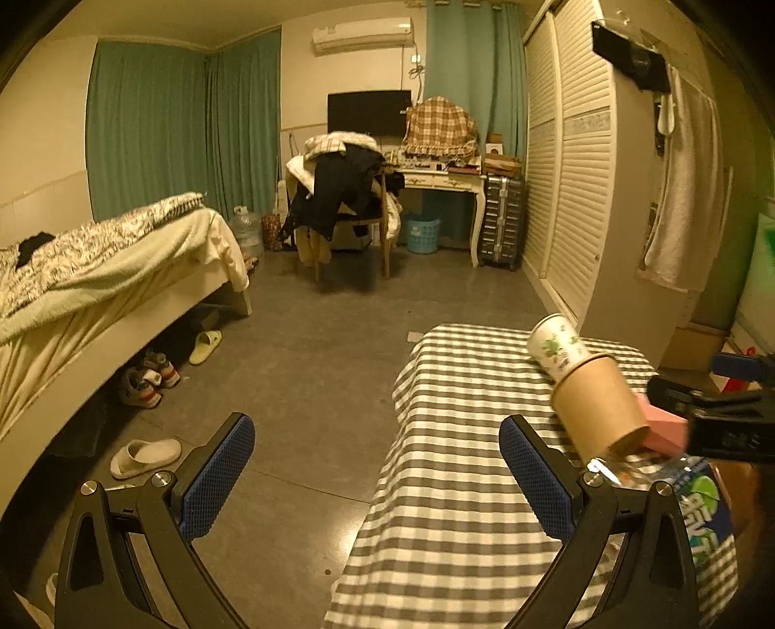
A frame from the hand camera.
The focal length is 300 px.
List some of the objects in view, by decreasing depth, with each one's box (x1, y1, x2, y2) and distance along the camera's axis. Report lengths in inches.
1. blue plastic basket: [405, 218, 441, 254], 89.0 in
2. black monitor: [327, 90, 412, 137], 79.0 in
3. black suitcase: [478, 175, 526, 270], 78.6 in
4. wooden chair: [309, 171, 391, 283], 66.5 in
5. beige slipper: [189, 330, 222, 365], 48.9 in
6. sneaker: [142, 348, 180, 388], 37.4 in
7. sneaker: [119, 368, 161, 408], 33.2 in
8. white patterned paper cup: [527, 314, 592, 382], 11.8 in
9. brown paper cup: [551, 354, 650, 465], 7.4 in

